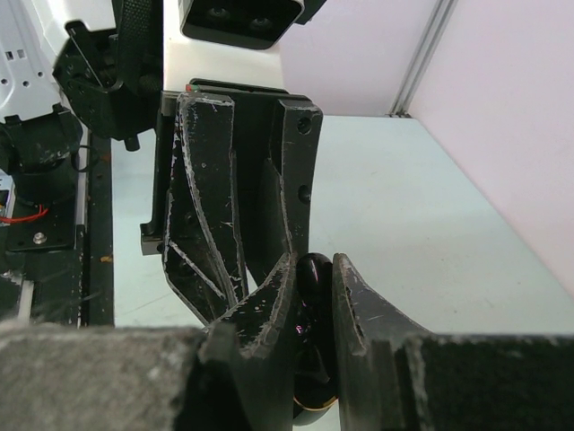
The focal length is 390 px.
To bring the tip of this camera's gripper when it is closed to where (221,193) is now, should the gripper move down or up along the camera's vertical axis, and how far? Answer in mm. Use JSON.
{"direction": "up", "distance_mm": 27}

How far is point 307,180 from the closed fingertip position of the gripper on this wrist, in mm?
51

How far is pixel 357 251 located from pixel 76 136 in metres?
0.415

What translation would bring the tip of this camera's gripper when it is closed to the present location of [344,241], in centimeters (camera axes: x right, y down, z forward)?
(8.2, 2.4, 46.4)

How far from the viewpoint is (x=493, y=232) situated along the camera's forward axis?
2.316ft

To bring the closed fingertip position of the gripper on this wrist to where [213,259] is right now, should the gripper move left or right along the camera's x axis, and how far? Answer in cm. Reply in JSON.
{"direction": "left", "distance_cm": 4.3}

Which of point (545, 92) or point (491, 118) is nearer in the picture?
point (545, 92)

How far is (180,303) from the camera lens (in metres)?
0.485

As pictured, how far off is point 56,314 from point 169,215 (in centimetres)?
34.3

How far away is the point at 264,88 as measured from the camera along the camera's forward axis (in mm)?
187

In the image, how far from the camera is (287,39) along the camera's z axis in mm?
815

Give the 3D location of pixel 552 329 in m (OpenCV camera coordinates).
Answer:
(0.413, 0.177, 0.566)

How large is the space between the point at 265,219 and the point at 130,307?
34.2 centimetres

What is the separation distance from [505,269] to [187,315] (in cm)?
52.3

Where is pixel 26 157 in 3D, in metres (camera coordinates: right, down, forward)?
(-0.297, -0.066, 0.462)

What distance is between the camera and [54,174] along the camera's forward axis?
20.22 inches

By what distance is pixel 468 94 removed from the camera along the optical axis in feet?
2.656

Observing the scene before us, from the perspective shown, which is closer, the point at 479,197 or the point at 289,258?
the point at 289,258

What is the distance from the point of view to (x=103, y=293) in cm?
48.2

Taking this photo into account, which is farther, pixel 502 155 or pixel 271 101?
pixel 502 155

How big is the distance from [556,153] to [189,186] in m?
0.699

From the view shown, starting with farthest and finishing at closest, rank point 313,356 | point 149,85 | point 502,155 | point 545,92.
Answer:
point 502,155 > point 545,92 > point 149,85 > point 313,356

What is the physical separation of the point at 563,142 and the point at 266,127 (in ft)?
2.158

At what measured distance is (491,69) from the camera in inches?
29.49

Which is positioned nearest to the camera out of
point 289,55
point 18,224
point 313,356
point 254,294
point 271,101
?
point 254,294

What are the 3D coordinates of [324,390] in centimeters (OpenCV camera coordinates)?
(1.3, 6.0, 13.3)

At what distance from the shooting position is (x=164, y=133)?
7.10 inches
